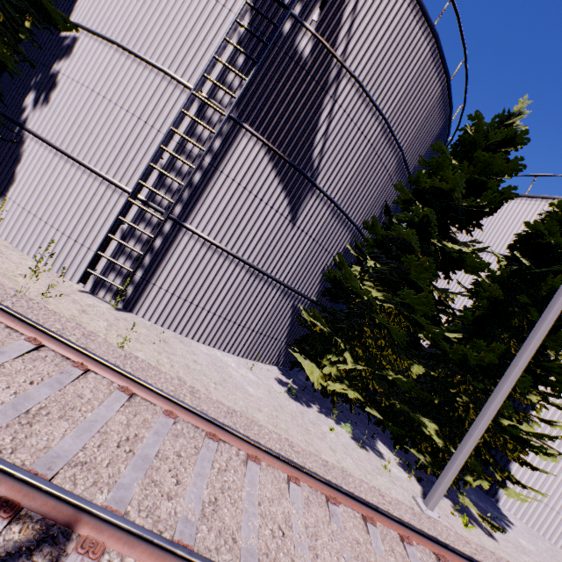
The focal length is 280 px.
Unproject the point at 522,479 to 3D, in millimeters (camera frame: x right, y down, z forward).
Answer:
(8752, 7190, 10203)

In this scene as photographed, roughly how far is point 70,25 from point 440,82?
1142 cm

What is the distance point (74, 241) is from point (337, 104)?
26.8 ft

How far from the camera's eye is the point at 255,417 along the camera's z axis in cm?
626

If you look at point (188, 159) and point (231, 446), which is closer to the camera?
point (231, 446)

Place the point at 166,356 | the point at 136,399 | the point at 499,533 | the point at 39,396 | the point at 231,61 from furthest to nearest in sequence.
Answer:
the point at 499,533 > the point at 231,61 > the point at 166,356 > the point at 136,399 > the point at 39,396

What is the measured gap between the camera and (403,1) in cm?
812

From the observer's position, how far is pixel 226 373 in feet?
24.7

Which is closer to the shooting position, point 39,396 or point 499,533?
point 39,396

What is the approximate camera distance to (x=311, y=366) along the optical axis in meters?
8.73

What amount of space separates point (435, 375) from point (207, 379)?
7.20 meters

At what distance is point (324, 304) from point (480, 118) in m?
8.68

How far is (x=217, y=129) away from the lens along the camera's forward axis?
7.14m

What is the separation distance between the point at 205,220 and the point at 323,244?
3.95 metres

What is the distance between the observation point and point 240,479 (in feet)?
13.5

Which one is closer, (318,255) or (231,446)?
(231,446)

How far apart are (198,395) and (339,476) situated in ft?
11.0

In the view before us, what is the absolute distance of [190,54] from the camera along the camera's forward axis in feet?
23.6

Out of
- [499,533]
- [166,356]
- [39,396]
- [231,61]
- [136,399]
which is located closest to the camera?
[39,396]

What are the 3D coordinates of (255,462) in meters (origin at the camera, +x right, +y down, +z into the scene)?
(-0.40, 2.93, 4.54)

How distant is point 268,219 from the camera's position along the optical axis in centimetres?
825

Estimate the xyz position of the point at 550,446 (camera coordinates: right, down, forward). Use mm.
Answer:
(9638, 5927, 10062)

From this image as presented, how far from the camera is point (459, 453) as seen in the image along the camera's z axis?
6688mm
